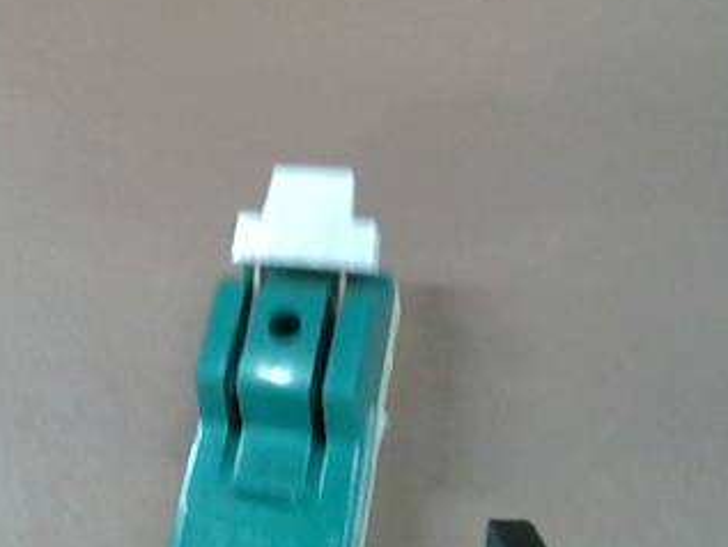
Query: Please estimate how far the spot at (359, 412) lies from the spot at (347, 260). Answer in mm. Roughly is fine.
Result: About 38 millimetres.
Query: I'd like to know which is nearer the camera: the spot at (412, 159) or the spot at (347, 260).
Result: The spot at (347, 260).
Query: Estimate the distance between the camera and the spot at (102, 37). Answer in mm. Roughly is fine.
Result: About 335 millimetres.
